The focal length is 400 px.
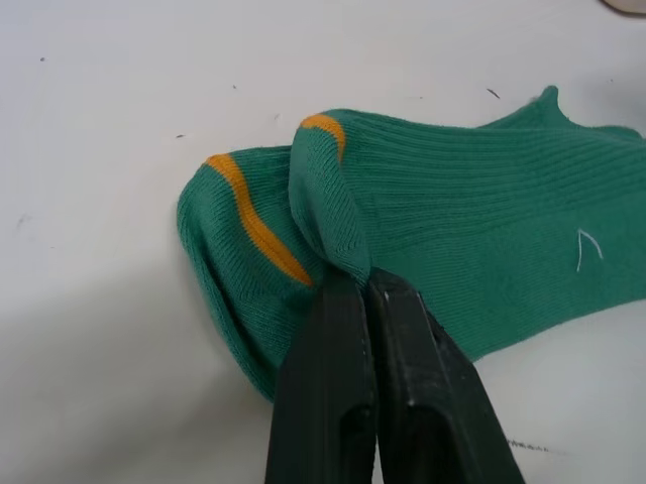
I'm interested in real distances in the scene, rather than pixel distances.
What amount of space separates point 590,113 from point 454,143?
0.371 ft

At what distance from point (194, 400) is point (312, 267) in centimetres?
4.0

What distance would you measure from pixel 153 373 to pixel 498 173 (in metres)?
0.12

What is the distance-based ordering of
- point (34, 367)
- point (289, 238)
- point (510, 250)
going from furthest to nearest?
point (510, 250), point (289, 238), point (34, 367)

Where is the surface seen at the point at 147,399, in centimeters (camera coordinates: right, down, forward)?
(-3.6, 3.3, 8.4)

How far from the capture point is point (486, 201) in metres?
0.14

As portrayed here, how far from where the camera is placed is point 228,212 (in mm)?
97

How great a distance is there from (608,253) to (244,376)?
13.4 centimetres

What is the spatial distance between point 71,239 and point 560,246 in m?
0.15

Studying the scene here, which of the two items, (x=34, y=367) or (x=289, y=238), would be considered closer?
(x=34, y=367)

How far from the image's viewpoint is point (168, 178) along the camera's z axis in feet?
0.35

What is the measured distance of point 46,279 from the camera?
8.8cm

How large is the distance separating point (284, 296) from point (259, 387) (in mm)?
21

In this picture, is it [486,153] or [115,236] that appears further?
[486,153]

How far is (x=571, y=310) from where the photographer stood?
0.13 metres

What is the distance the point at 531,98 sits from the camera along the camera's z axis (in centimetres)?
18.8

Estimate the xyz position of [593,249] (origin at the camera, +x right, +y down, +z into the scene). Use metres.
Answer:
(0.097, 0.003, 0.142)

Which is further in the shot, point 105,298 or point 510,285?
point 510,285

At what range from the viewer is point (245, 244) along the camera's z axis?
0.10 m

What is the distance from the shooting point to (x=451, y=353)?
67 mm

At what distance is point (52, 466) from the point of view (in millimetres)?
74

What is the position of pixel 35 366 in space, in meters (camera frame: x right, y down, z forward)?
(-0.057, 0.025, 0.080)

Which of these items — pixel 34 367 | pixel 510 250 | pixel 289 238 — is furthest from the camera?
pixel 510 250
